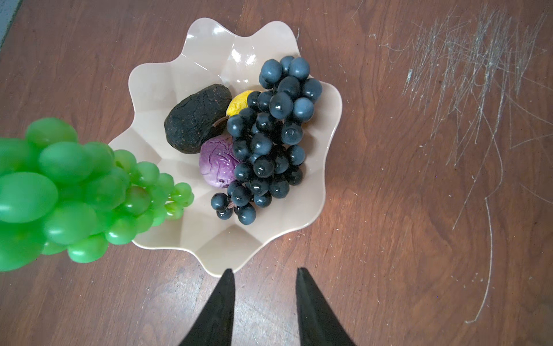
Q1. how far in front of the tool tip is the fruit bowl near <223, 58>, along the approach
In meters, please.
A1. Approximately 0.211 m.

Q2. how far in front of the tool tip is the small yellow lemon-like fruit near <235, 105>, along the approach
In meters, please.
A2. Approximately 0.148 m.

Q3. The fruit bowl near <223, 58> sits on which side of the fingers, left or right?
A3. Left.

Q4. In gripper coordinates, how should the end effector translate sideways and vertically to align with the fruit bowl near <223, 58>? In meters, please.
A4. Left: 0.048 m, up: 0.094 m.

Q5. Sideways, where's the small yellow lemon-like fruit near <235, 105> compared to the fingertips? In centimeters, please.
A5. Left: 2.9 cm.

